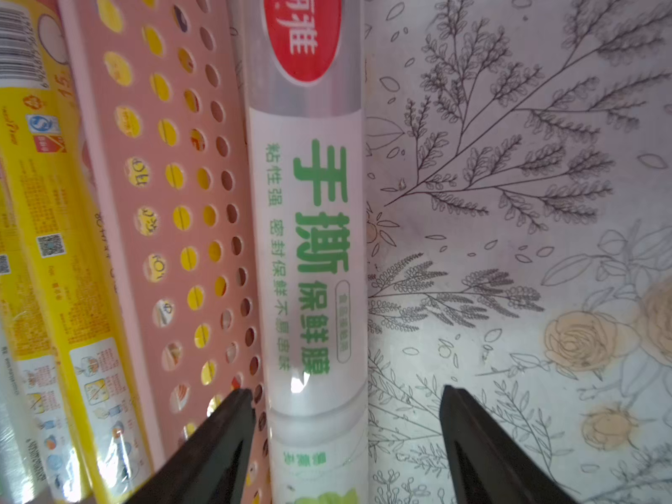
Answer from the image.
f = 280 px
Input: Which is at less depth: the floral tablecloth at (558, 217) or the point at (378, 384)?
Output: floral tablecloth at (558, 217)
Input: Which is at less depth: the point at (21, 444) or the pink basket at (129, 244)?
Output: pink basket at (129, 244)
Input: Which is at less depth: the white plastic wrap roll at (309, 244) or the point at (418, 255)?
Output: white plastic wrap roll at (309, 244)
Input: Which is at less depth: the point at (618, 180) or the point at (405, 433)?
Output: point at (618, 180)
Input: Checking: how far is the point at (527, 96) from my camera right now, in cm? Leave out the unit.
Output: 11.4
Input: From where this photo was taken, how far away is the point at (504, 80), in cm? Leave out the unit.
Output: 11.6
Input: how far is it the pink basket at (129, 244) to the white plastic wrap roll at (309, 244)
Use cm. Leave out the unit.
Output: 5.7
